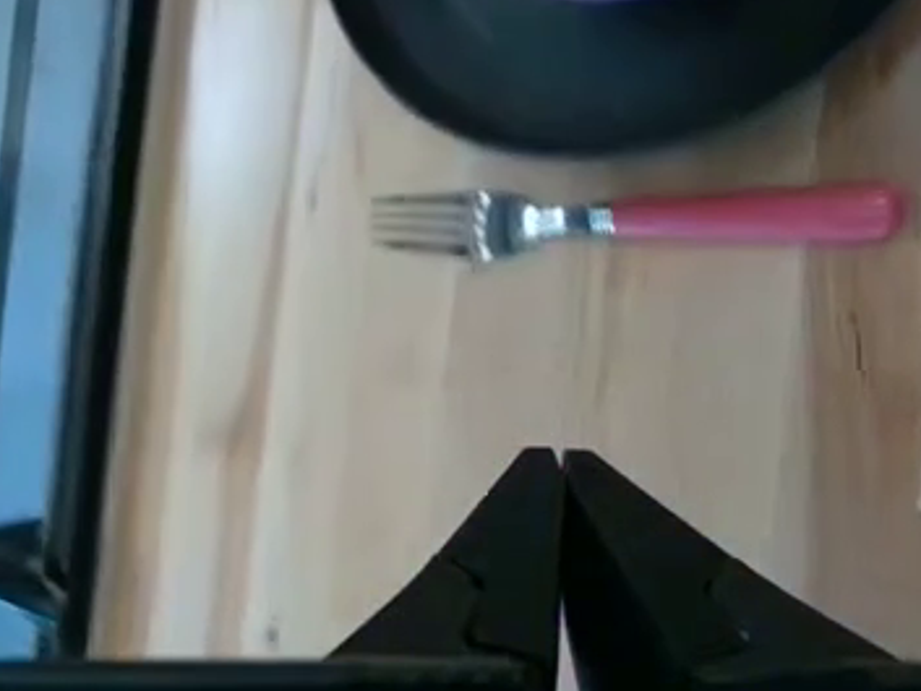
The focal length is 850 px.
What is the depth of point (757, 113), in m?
0.279
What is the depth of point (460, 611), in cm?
6.4
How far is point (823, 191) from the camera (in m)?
0.284
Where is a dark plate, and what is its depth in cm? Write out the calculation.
Position in the image: (543, 74)
Edge pixels: (337, 13), (883, 13)
Apparent span = 883 - 337 = 546 px
True span ~ 20.2 cm
Depth = focal length * true span / apparent span = 850 * 20.2 / 546 = 31.4 cm
